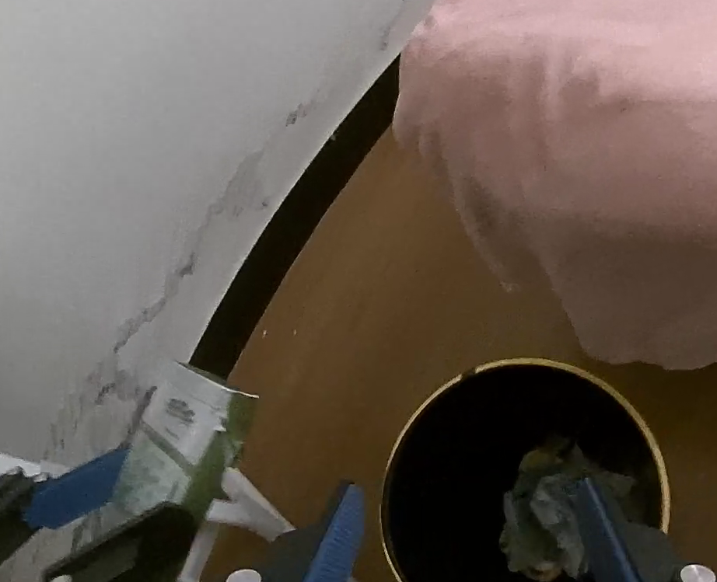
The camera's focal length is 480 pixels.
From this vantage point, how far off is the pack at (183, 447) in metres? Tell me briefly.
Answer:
The pack at (183, 447) lies at roughly 0.142 meters from the camera.
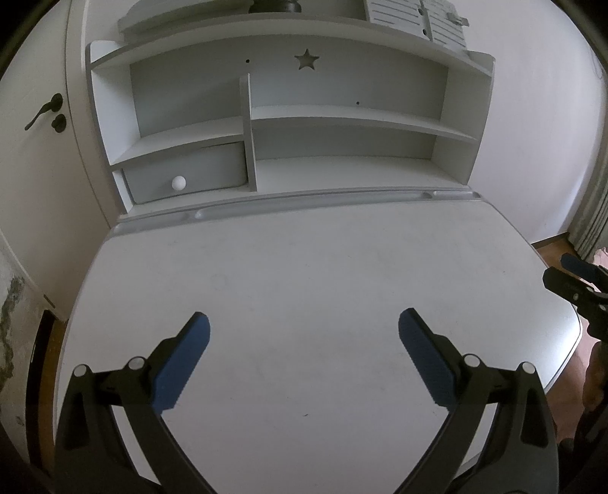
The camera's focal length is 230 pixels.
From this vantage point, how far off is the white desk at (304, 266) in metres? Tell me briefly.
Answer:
The white desk at (304, 266) lies at roughly 0.272 meters from the camera.
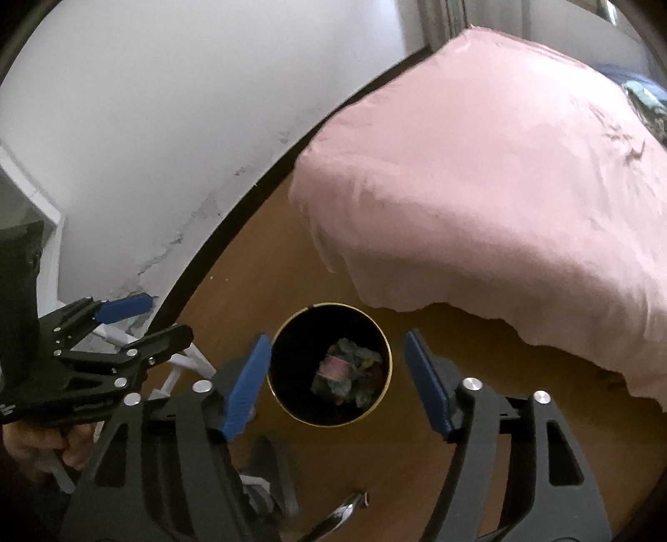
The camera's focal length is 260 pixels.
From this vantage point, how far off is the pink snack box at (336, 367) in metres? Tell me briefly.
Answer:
The pink snack box at (336, 367) lies at roughly 0.573 meters from the camera.
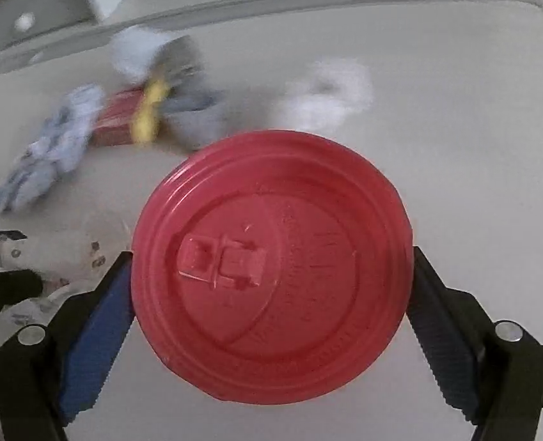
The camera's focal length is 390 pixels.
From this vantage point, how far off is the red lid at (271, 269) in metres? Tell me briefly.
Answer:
The red lid at (271, 269) lies at roughly 0.110 meters from the camera.
